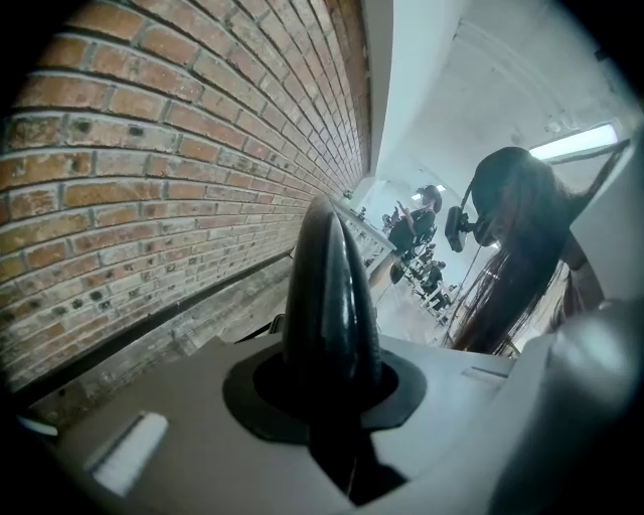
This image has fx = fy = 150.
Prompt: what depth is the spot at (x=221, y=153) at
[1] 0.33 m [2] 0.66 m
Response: [1]

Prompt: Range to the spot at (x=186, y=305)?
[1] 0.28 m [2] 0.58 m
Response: [2]

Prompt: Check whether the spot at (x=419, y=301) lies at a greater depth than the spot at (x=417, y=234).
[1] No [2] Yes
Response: [2]

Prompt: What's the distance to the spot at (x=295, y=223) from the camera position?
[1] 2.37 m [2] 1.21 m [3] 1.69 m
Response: [2]

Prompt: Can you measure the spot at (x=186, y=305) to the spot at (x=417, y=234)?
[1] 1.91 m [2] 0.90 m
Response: [1]

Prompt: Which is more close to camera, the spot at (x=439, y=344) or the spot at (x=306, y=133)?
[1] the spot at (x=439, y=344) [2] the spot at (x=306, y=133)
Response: [2]

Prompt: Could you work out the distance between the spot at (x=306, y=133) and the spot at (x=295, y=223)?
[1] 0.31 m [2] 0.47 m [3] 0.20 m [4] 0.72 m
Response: [4]

